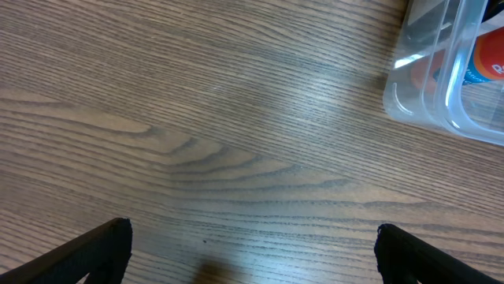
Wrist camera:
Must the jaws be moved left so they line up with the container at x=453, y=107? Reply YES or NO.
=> NO
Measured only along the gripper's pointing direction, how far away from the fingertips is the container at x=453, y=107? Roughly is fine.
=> 2 inches
